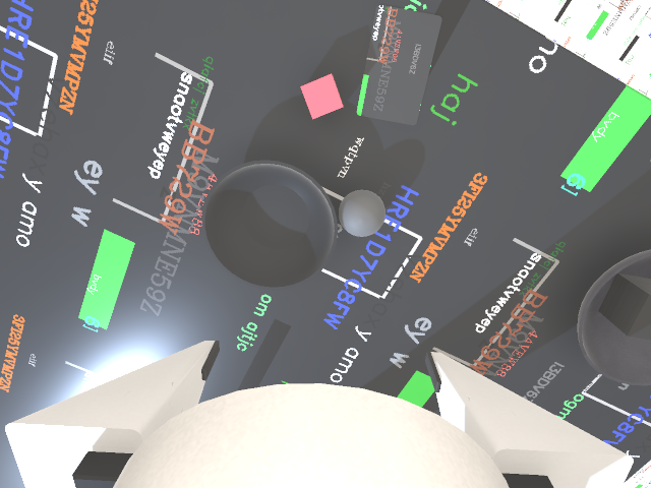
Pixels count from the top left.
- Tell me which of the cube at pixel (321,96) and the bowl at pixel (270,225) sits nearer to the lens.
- The cube
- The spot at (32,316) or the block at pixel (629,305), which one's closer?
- The block at pixel (629,305)
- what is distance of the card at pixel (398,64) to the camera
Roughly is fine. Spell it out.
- Three hundred twenty-six millimetres
